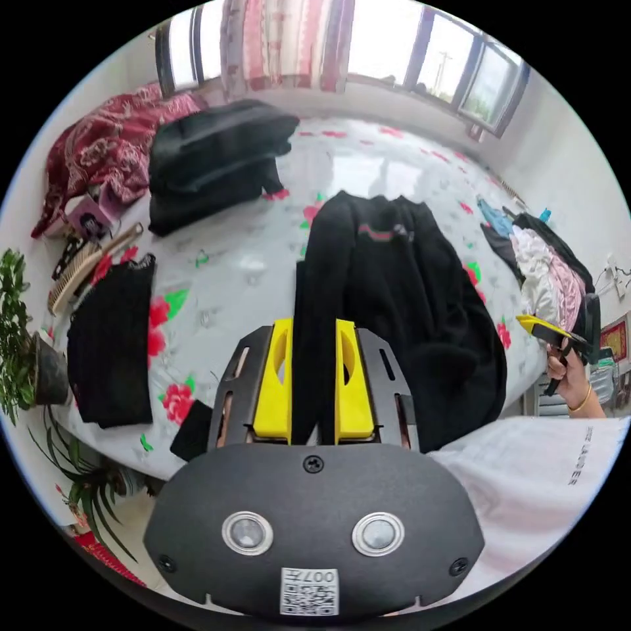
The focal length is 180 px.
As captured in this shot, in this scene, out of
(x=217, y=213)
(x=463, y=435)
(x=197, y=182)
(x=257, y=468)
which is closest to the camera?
(x=257, y=468)

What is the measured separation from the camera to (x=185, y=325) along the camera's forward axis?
34.7 centimetres

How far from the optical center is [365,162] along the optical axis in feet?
2.133

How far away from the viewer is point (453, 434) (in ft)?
0.958

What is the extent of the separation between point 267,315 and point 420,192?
30.72 inches

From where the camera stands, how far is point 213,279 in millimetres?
389

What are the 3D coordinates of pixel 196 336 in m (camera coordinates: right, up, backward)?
(-0.260, -0.033, -0.342)

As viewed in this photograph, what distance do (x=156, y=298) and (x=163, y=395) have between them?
0.240 meters

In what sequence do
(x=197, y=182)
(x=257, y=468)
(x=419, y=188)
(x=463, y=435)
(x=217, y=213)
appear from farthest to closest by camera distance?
(x=419, y=188) → (x=217, y=213) → (x=197, y=182) → (x=463, y=435) → (x=257, y=468)

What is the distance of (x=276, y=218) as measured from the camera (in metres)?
0.468

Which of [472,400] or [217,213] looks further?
[217,213]

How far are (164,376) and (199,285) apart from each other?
0.222m

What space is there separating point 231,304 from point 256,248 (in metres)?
0.158

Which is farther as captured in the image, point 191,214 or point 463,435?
point 191,214

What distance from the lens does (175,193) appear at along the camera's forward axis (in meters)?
0.358

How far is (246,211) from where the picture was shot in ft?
1.557

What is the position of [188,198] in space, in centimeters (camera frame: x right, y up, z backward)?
(-37.9, 35.4, -38.7)

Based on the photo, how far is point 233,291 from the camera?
382 millimetres

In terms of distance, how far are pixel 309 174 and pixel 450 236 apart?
559 millimetres

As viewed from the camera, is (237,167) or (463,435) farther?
(237,167)

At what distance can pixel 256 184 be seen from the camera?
0.459 m

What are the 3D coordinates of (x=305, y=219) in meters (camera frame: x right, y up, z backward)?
(-0.036, 0.281, -0.470)

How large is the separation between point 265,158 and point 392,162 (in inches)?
26.69
